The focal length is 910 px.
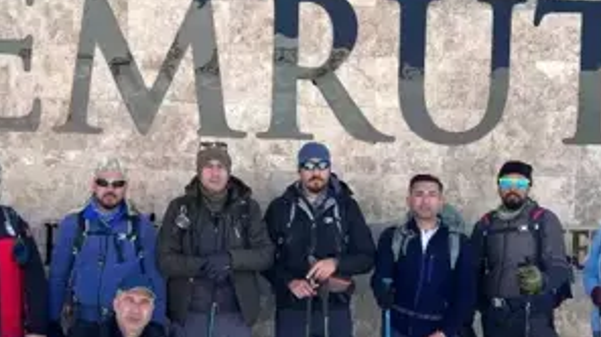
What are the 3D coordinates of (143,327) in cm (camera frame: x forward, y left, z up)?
(476, 84, -85)

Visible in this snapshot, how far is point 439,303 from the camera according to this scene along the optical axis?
564 cm

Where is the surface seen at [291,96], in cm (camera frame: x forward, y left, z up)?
(667, 7, 52)

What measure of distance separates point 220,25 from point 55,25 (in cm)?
117

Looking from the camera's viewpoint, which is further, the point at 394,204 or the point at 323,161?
the point at 394,204

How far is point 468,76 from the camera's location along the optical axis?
6948mm

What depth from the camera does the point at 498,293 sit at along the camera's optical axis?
578 centimetres

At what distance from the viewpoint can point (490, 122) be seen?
698 centimetres

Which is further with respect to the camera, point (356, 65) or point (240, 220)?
point (356, 65)

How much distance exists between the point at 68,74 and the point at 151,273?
174 cm

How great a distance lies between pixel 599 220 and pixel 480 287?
68.5 inches

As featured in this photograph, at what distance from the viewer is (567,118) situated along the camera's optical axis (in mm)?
7097

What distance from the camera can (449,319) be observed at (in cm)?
565

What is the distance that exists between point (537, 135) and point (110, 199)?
3367mm

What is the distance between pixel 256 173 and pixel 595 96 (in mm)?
2659

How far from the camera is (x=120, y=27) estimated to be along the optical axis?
645cm

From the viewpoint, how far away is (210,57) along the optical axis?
658 cm

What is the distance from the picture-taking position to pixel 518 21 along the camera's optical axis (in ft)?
23.1

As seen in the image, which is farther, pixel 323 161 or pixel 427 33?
pixel 427 33

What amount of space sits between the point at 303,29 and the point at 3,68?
7.09 feet

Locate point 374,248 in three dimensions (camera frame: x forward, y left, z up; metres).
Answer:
(5.83, -0.47, -0.51)
